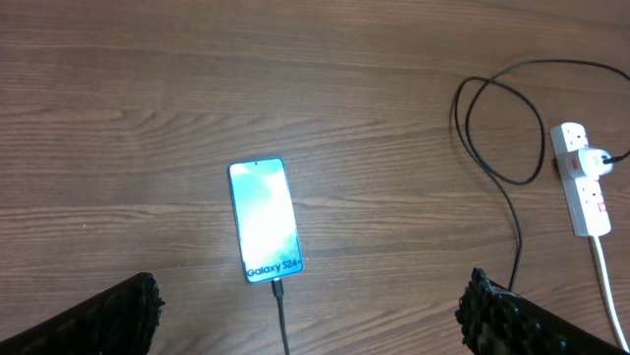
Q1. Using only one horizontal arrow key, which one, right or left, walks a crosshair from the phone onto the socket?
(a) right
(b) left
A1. (a)

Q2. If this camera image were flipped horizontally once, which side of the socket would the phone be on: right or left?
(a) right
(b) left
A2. (a)

